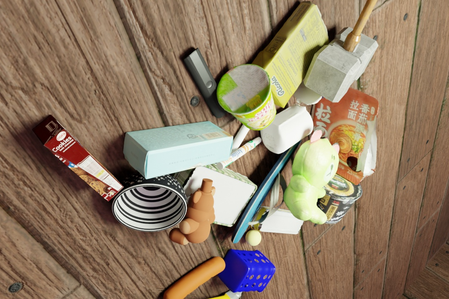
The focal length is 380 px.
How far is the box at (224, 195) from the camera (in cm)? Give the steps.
Endpoints: (176, 173), (234, 223)
Actual span ≈ 15.8 cm
Span in pixels = √((234 − 176)² + (223 − 173)²) = 77 px
Distance = focal length × actual span / span in pixels = 380 × 15.8 / 77 = 78.0 cm
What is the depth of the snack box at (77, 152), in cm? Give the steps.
Endpoints: (39, 122), (115, 195)
Actual span ≈ 15.2 cm
Span in pixels = √((115 − 39)² + (195 − 122)²) = 105 px
Distance = focal length × actual span / span in pixels = 380 × 15.2 / 105 = 55.0 cm
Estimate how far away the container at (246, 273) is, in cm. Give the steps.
Endpoints: (218, 274), (274, 274)
Actual span ≈ 14.2 cm
Span in pixels = 274 − 218 = 56 px
Distance = focal length × actual span / span in pixels = 380 × 14.2 / 56 = 96.4 cm
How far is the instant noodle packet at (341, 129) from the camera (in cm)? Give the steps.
Endpoints: (353, 88), (353, 183)
Actual span ≈ 22.3 cm
Span in pixels = 183 − 88 = 95 px
Distance = focal length × actual span / span in pixels = 380 × 22.3 / 95 = 89.2 cm
